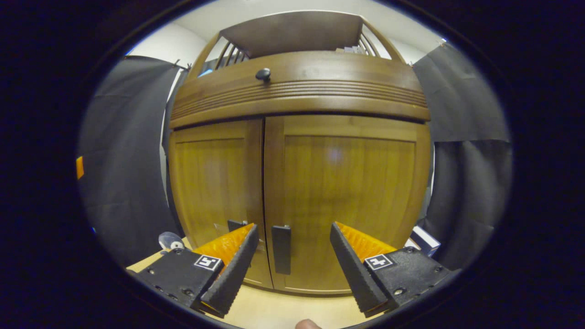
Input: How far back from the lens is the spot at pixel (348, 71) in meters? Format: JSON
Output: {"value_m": 0.174}
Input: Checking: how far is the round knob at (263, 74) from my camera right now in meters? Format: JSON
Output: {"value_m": 0.185}
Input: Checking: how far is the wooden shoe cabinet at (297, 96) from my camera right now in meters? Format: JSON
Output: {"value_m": 0.193}
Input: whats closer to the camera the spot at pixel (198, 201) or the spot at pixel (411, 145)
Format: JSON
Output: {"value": "spot at pixel (411, 145)"}
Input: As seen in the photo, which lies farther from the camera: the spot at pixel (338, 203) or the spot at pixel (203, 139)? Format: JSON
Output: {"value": "spot at pixel (203, 139)"}
